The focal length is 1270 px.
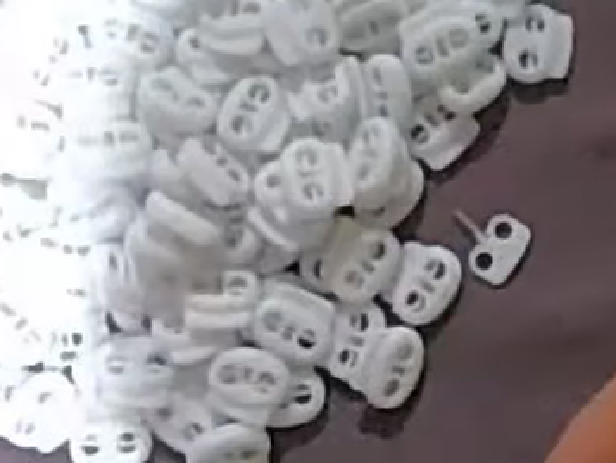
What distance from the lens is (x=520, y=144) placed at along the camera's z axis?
354 millimetres

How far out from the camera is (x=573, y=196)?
353 mm

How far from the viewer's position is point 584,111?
0.352m

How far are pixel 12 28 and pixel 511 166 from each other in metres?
0.142

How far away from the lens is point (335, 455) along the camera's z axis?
0.360 meters

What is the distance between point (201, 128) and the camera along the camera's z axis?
13.67 inches

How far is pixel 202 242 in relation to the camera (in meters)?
0.345

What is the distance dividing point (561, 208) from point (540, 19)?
2.10 inches

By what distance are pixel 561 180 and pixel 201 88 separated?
0.338 ft

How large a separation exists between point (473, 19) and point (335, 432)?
4.71 inches

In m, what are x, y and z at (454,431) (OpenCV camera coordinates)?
(0.041, 0.055, 0.356)

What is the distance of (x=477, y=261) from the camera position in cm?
35.3

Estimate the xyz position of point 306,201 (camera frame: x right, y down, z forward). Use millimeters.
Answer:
(0, -8, 337)

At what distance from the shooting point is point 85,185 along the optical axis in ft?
1.142

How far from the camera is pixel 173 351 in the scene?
13.89 inches

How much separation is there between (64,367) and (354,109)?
0.347 feet

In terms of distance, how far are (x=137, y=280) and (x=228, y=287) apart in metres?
0.024

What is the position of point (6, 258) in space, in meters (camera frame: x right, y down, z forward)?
(-0.080, 0.007, 0.355)
